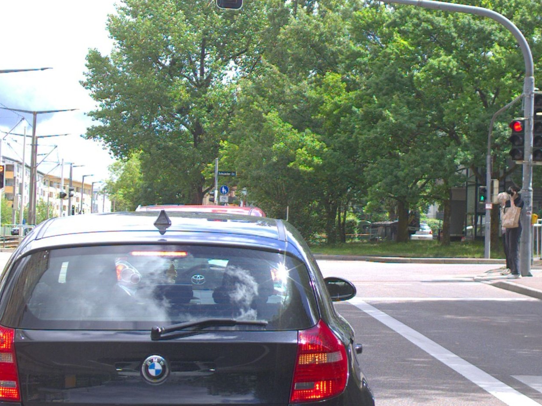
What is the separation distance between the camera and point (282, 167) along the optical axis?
69.2 metres

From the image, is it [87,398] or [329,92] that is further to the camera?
[329,92]

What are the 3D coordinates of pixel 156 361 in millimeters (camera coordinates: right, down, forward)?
(-411, 567, 5321)

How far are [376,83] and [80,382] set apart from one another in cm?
6072

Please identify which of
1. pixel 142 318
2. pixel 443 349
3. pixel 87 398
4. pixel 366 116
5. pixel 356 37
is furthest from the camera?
pixel 356 37

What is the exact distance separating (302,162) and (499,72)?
1244cm

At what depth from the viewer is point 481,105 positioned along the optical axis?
56.5 meters

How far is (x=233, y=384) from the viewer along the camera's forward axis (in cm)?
536

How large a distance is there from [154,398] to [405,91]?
53709 mm

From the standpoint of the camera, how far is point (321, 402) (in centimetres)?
541

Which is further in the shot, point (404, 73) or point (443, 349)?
point (404, 73)

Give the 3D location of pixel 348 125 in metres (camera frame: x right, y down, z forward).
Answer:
(3.48, -3.44, 66.32)

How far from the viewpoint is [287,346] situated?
5405 millimetres

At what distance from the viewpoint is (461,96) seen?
6297 centimetres

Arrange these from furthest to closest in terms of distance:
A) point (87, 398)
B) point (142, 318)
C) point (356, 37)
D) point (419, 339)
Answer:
1. point (356, 37)
2. point (419, 339)
3. point (142, 318)
4. point (87, 398)

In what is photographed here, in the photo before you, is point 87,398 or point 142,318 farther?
point 142,318

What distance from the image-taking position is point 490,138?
5669cm

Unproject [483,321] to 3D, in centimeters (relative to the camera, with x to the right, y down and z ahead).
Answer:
(273, 151, 1909)

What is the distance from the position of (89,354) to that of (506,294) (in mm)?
19984

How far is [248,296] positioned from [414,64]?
176 feet

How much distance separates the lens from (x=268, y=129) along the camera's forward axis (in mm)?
74458

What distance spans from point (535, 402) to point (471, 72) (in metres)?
46.5

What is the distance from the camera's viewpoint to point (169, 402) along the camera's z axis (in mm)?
5259
